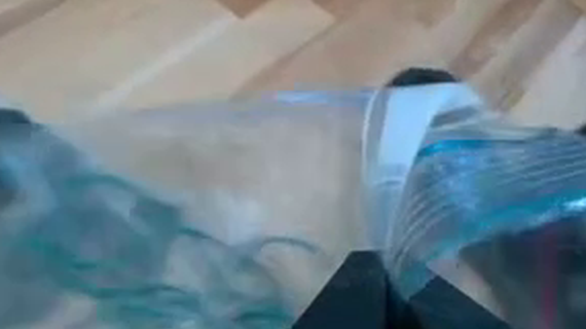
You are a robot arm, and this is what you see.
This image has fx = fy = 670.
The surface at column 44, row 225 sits 283 mm from the camera.
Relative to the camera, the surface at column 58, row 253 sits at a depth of 284 mm.
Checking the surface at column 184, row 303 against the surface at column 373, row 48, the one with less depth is the surface at column 184, row 303.
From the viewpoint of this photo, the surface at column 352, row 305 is 83 mm away.
